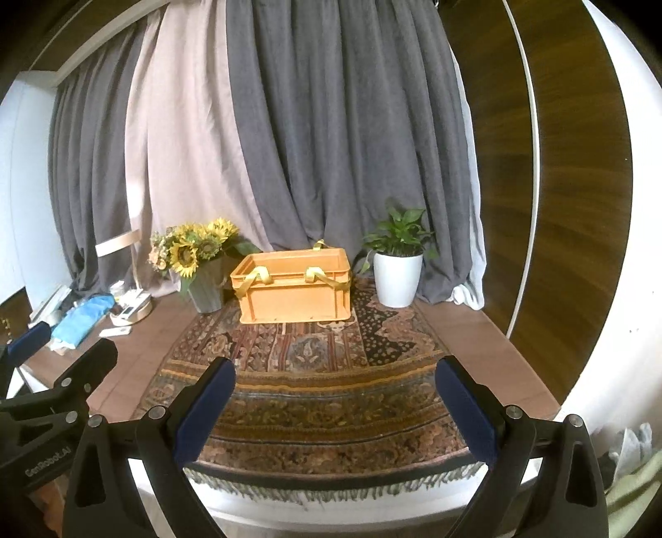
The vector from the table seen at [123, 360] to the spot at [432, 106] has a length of 106 cm.
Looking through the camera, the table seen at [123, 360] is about 48 cm away.
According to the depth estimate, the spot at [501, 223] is 55 cm from the camera.
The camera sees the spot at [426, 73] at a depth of 48 cm.
